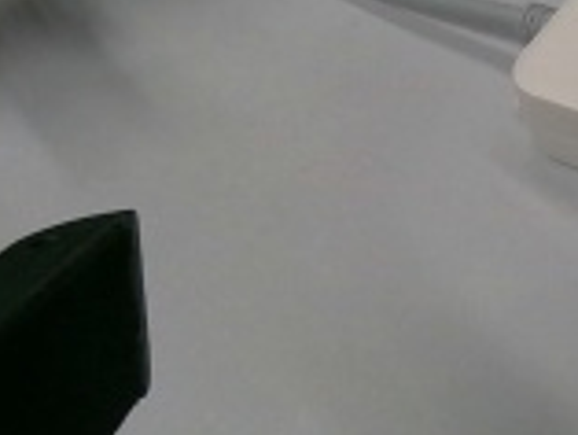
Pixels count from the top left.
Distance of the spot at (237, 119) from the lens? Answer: About 29.6 cm from the camera.
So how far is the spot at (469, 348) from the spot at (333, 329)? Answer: The distance is about 4.0 cm.
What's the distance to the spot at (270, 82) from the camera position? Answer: About 30.1 cm.
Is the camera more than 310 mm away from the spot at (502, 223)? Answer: Nope
